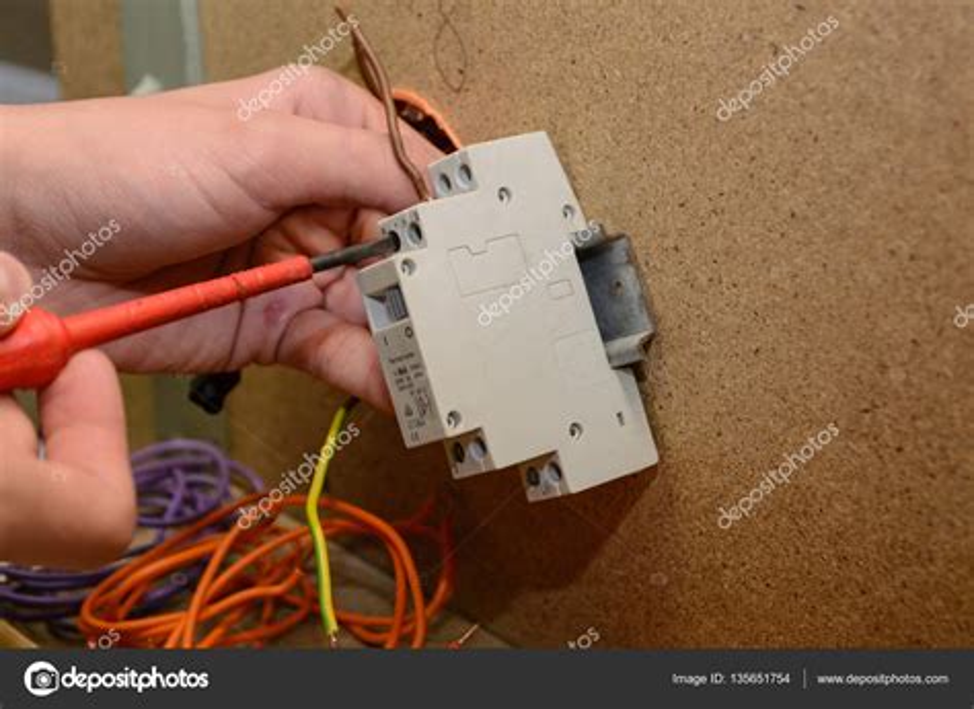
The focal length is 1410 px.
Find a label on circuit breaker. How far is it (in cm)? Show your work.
Pixel: (407, 385)
Edge pixels: (395, 327), (422, 442)
Span in the image = √((422 − 395)² + (442 − 327)²) = 118 px
Actual span ≈ 2.7 cm
Distance from the camera = focal length × actual span / span in the image = 1410 × 2.7 / 118 = 32.3 cm
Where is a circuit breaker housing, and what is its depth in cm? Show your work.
Pixel: (508, 327)
Edge pixels: (451, 155), (566, 492)
Span in the image = √((566 − 451)² + (492 − 155)²) = 356 px
Actual span ≈ 8.3 cm
Distance from the camera = focal length × actual span / span in the image = 1410 × 8.3 / 356 = 32.9 cm
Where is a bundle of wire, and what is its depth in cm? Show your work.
Pixel: (268, 576)
Edge pixels: (83, 605), (448, 551)
Span in the image = √((448 − 83)² + (605 − 551)²) = 369 px
Actual span ≈ 10.8 cm
Distance from the camera = focal length × actual span / span in the image = 1410 × 10.8 / 369 = 41.3 cm
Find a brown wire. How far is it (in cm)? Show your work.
Pixel: (387, 101)
Edge pixels: (338, 7), (424, 198)
Span in the image = √((424 − 338)² + (198 − 7)²) = 209 px
Actual span ≈ 5.8 cm
Distance from the camera = focal length × actual span / span in the image = 1410 × 5.8 / 209 = 39.1 cm
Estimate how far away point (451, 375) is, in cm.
31.8
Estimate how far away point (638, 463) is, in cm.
33.8
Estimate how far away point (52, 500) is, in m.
0.28
